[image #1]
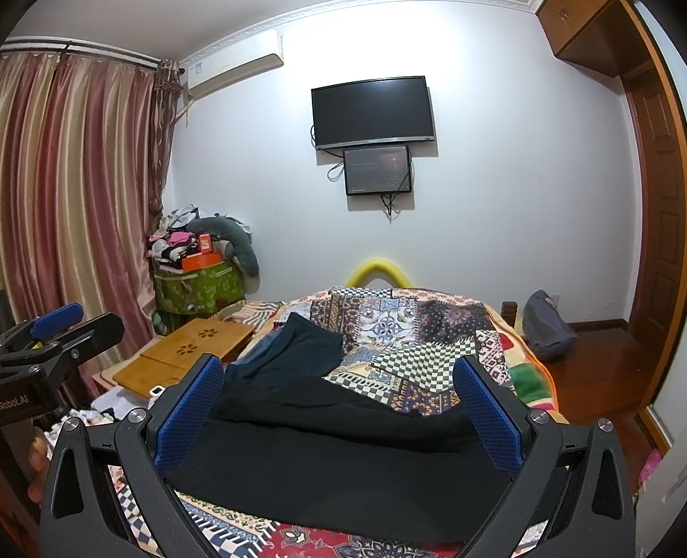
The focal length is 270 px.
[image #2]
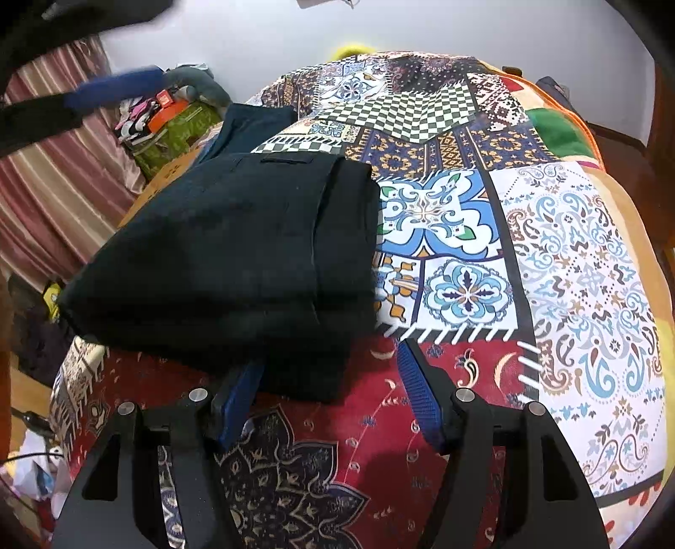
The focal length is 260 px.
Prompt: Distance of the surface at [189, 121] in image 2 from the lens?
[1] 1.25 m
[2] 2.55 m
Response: 1

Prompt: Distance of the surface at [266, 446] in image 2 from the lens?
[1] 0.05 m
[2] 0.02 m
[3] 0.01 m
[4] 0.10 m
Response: 4

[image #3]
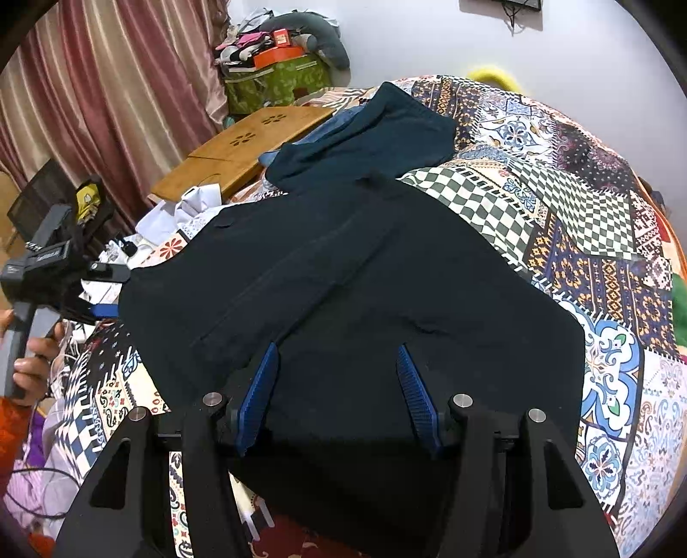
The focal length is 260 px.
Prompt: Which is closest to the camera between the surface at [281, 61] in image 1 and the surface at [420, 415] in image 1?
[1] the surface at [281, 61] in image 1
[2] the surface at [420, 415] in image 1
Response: 2

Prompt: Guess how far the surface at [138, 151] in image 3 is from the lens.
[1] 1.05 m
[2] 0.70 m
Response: 1

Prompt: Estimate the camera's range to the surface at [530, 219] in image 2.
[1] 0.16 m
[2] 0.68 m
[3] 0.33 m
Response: 1

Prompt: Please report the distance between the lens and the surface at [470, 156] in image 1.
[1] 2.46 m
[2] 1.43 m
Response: 2

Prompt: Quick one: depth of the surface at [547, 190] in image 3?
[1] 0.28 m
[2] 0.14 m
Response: 1

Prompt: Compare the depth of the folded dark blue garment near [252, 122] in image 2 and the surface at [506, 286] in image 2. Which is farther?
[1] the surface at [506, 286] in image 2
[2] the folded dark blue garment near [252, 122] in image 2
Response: 2

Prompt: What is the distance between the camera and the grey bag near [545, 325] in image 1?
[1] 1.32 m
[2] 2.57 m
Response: 1

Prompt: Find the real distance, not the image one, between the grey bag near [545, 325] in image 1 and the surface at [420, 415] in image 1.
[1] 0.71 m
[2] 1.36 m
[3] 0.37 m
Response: 2

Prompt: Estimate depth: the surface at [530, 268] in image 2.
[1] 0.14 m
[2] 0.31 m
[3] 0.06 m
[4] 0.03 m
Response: 1

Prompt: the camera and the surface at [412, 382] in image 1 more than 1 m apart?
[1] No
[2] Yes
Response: 1

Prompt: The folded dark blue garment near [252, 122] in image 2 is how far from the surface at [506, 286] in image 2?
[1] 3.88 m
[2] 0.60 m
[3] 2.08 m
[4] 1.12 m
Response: 2

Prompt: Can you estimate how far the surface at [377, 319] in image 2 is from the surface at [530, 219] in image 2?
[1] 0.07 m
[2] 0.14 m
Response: 2

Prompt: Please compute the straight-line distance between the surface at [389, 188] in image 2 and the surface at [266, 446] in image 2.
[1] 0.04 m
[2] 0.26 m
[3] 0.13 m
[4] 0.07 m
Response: 2

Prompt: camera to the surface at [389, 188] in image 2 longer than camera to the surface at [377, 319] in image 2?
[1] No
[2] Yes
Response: 2

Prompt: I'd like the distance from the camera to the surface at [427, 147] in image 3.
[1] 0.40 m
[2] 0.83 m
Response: 1

